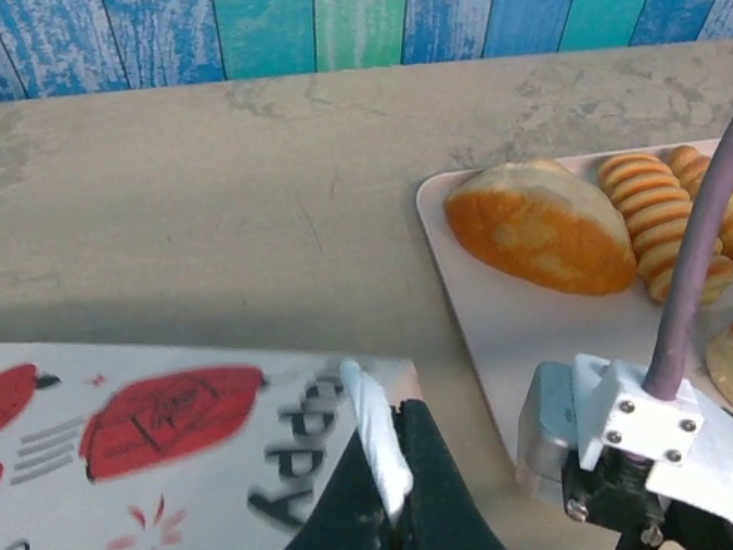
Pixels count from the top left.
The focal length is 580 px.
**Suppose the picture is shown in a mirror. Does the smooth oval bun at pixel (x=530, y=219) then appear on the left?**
yes

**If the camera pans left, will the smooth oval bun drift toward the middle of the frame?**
no

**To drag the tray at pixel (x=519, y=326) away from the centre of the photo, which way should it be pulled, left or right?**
right

